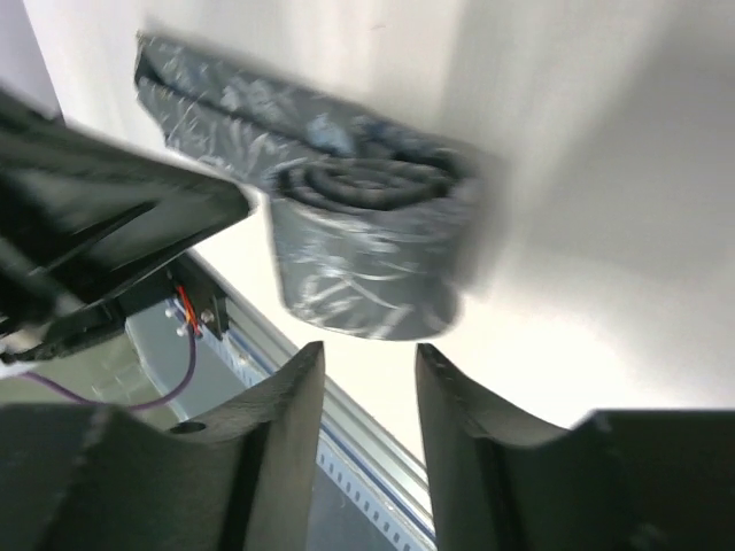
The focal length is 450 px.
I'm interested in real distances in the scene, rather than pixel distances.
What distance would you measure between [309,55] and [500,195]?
11.9cm

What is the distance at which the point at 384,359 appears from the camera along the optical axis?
0.982ft

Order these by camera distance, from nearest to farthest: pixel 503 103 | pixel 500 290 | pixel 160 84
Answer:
pixel 503 103, pixel 500 290, pixel 160 84

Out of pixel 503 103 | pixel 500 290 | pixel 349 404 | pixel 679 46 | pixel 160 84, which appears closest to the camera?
pixel 679 46

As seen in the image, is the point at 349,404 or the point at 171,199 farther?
the point at 349,404

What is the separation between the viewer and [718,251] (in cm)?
14.2

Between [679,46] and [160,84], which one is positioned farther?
[160,84]

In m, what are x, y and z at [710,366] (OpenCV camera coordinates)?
(0.115, 0.028, 0.160)

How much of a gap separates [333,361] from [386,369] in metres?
0.054

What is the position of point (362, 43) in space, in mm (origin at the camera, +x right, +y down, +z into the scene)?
(-6, -105, 200)

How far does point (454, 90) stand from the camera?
0.589ft

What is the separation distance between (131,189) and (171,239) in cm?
2.6

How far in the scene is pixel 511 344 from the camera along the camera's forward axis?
22.0cm

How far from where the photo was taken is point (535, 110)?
0.161 m

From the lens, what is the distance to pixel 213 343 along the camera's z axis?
0.486m

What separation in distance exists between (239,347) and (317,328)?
0.461 feet

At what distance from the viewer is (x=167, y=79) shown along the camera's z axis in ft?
0.924

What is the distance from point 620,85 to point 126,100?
1.316ft

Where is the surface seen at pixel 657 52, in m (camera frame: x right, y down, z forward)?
(0.079, -0.066, 0.130)

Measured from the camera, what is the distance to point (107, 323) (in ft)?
1.320

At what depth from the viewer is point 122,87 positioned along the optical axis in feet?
1.296

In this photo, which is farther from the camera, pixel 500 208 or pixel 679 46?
pixel 500 208

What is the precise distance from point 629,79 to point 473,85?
55mm
